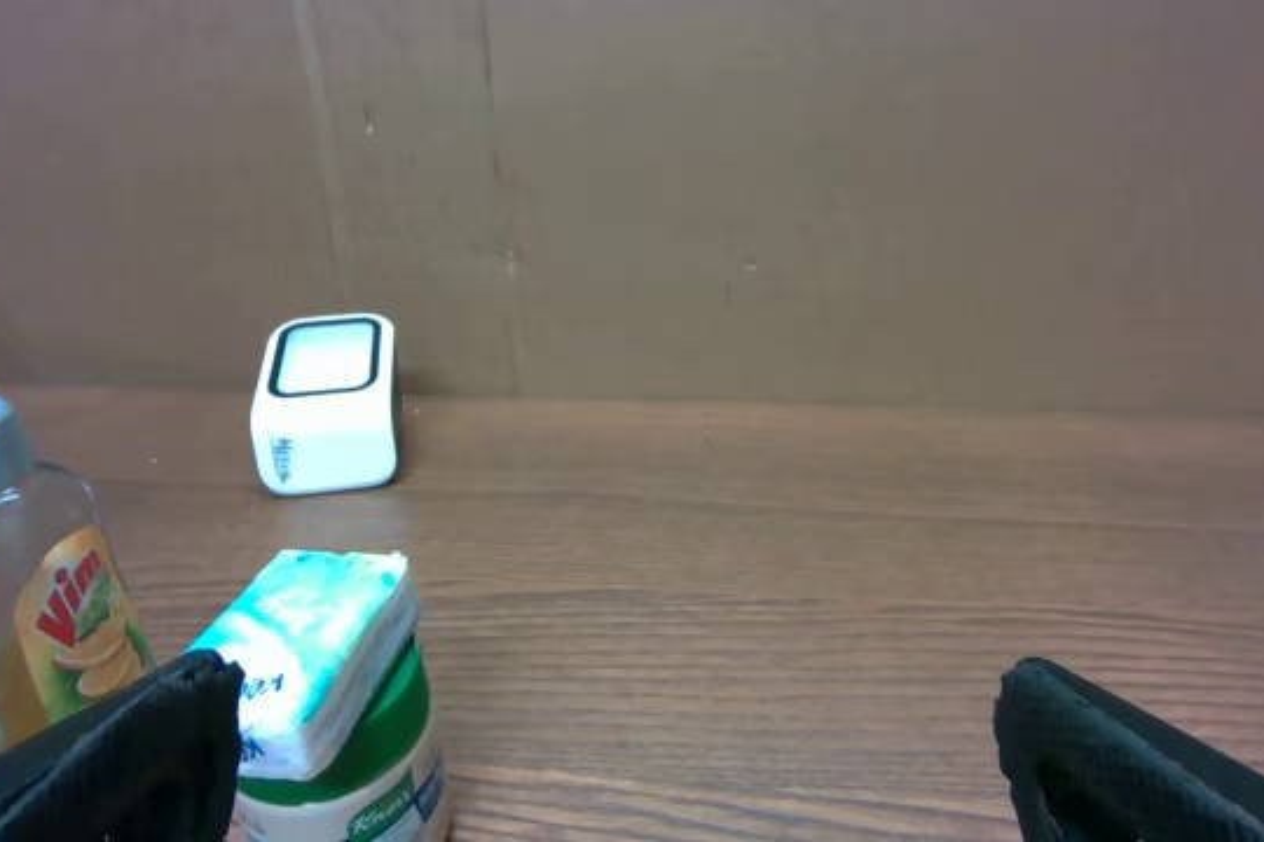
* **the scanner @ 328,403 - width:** 9.4cm
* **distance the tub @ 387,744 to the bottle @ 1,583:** 14.3cm
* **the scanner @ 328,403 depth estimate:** 49.4cm
